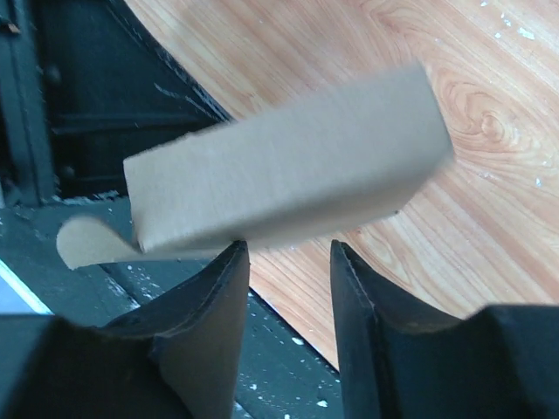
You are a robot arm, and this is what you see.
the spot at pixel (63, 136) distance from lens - 11.6 centimeters
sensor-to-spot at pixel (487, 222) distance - 20.6 centimeters
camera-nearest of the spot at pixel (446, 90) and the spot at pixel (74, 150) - The spot at pixel (74, 150)
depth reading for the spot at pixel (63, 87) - 11.3 centimeters
